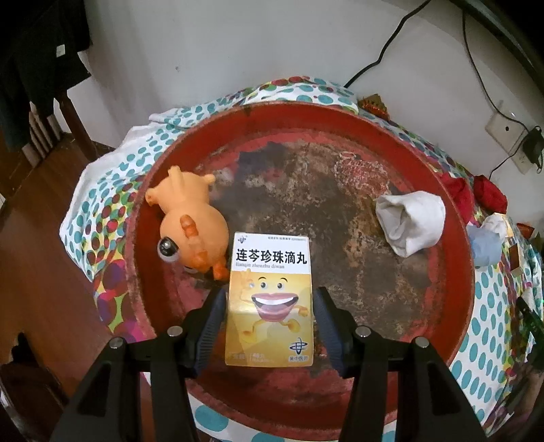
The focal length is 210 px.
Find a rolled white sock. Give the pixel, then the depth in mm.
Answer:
(411,221), 140 mm

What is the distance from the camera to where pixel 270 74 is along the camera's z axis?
34.7 cm

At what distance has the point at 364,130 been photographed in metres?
0.224

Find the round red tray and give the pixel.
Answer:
[456,272]

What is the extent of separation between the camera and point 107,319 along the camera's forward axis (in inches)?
4.86

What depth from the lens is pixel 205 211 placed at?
123mm

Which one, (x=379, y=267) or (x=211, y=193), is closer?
(x=379, y=267)

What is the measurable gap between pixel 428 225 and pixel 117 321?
0.271 metres

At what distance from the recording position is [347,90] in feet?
0.980

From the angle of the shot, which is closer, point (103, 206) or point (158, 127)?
point (103, 206)

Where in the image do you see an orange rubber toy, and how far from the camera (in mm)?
(190,231), 108 mm

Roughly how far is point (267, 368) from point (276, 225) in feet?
0.372

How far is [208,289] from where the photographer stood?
0.479 feet

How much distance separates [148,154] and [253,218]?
395mm

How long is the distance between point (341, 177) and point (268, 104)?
119 mm

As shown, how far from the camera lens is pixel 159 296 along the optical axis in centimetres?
12.6

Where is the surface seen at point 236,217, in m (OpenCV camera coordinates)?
(-0.027, -0.015, 0.177)

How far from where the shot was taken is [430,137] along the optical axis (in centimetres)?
28.9

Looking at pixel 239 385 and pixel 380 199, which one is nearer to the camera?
pixel 239 385

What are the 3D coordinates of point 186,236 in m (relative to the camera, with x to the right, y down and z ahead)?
(-0.045, 0.001, 0.109)
